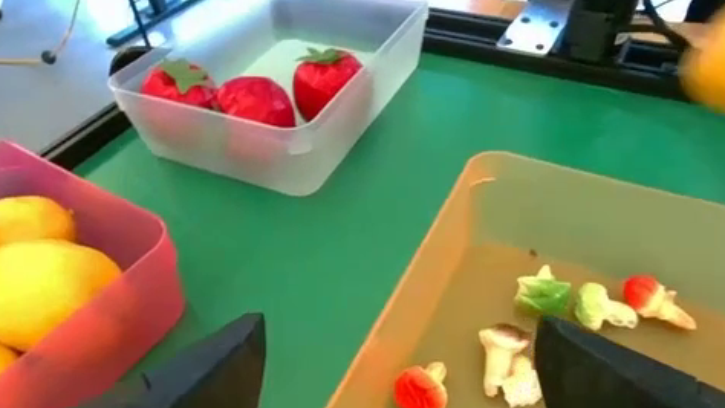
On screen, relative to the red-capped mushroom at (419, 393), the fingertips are higher.
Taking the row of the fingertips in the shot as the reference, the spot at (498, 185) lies above it.
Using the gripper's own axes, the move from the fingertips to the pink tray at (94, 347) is 14.4 cm left, 7.6 cm down and 12.7 cm forward.
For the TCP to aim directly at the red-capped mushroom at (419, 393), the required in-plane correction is 2.4 cm right and 9.3 cm down.
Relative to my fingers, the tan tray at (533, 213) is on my right.
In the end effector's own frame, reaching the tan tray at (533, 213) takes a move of 10.3 cm right, 2.4 cm down and 20.4 cm forward.
